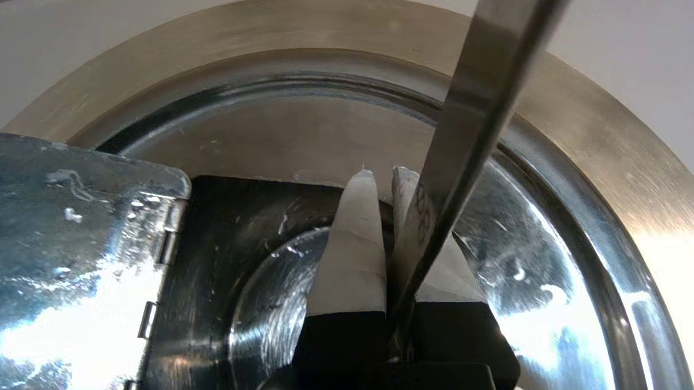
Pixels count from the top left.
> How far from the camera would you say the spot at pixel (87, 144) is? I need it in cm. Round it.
15
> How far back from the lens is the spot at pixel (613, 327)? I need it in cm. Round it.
11
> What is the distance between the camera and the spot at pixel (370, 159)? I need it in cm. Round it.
14
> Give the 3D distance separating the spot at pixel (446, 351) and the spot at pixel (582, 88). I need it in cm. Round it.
12
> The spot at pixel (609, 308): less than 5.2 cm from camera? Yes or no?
No
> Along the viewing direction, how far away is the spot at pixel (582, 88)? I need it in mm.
138
